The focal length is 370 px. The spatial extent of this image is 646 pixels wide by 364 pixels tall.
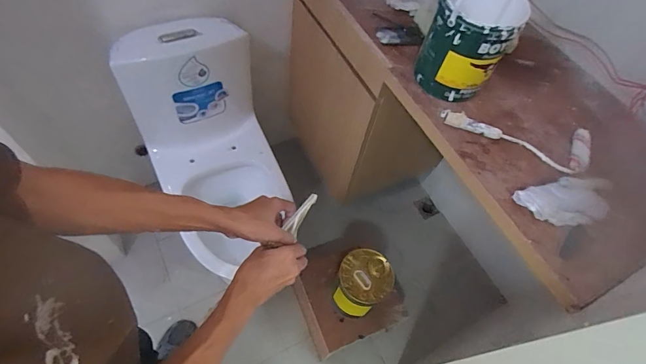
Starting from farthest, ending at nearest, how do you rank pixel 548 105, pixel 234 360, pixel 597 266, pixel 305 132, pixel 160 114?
pixel 305 132 → pixel 234 360 → pixel 160 114 → pixel 548 105 → pixel 597 266

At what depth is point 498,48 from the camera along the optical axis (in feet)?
2.332

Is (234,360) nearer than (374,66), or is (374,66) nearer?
(374,66)

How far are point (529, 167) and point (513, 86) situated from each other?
0.773 feet

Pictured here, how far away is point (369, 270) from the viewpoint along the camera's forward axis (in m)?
1.083

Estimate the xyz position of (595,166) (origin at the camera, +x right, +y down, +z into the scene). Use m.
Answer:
(0.655, -0.037, 0.887)

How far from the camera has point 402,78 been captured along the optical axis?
848 millimetres

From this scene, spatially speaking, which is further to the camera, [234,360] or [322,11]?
[234,360]

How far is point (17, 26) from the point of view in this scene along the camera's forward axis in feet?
2.598

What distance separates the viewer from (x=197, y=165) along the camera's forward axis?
1.235 metres

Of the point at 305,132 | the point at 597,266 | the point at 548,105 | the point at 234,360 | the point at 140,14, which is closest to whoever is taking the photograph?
the point at 597,266

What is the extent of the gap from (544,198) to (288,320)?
971 millimetres

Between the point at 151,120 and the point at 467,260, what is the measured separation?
4.267 ft

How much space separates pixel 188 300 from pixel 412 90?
42.38 inches

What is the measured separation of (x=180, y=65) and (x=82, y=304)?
0.734 meters

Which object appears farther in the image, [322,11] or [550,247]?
[322,11]

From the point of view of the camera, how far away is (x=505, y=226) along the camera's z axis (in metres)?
0.704

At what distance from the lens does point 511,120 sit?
824 mm

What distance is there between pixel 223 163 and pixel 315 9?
1.866 feet

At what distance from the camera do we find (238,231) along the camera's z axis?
53.5 cm

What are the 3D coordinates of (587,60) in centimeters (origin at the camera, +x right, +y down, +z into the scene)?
(65.5, -30.0, 91.5)

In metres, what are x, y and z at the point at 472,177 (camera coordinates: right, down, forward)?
(0.301, -0.010, 0.744)

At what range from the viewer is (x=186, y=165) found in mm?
1228
